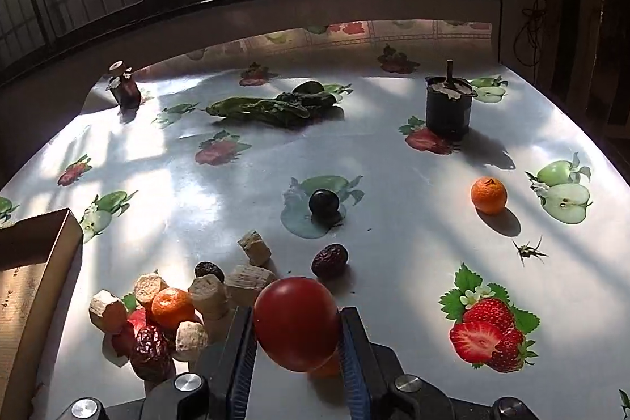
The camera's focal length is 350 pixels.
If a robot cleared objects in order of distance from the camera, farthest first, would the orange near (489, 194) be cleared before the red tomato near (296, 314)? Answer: yes
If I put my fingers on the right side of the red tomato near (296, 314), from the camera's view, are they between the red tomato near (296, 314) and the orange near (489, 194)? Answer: yes
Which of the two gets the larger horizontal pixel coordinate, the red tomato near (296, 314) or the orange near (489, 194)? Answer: the orange
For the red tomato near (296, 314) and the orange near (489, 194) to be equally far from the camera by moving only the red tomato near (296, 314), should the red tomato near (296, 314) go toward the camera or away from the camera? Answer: away from the camera
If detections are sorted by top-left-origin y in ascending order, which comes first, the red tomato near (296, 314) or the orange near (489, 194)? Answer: the orange
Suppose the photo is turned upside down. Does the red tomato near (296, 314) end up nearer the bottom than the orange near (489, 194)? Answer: no
